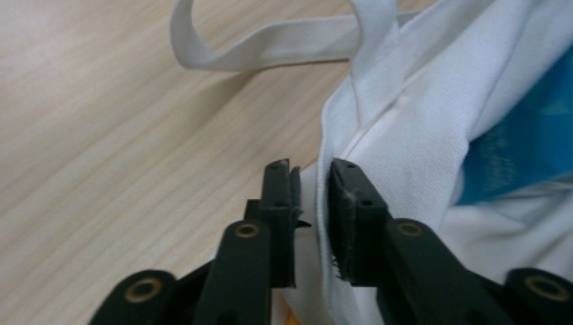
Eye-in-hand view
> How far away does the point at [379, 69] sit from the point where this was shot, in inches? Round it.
Approximately 5 inches.
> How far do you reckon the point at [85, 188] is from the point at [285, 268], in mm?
Close to 107 millimeters.
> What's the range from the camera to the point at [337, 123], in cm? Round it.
Its depth is about 12 centimeters.
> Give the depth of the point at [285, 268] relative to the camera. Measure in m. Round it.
It's 0.07 meters away.
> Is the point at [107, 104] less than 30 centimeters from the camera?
yes
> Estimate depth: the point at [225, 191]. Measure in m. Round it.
The camera is 0.14 meters from the point at [225, 191].
